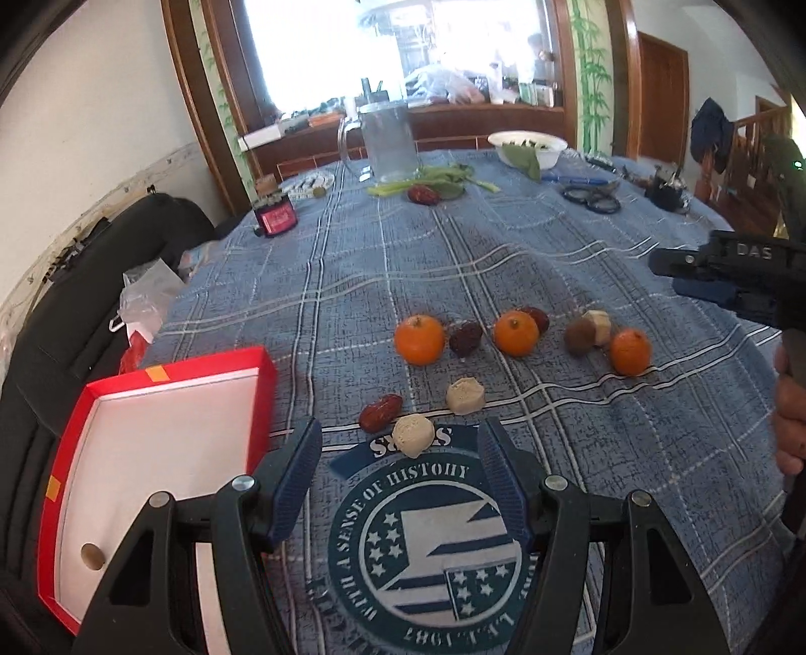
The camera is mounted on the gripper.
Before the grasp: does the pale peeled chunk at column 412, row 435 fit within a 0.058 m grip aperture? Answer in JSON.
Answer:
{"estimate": true}
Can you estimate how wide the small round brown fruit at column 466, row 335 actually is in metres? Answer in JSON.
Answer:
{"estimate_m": 0.026}
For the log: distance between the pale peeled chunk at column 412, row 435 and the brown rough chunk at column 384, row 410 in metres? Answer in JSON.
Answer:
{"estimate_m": 0.026}
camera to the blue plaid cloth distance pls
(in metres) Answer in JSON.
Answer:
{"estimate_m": 0.298}
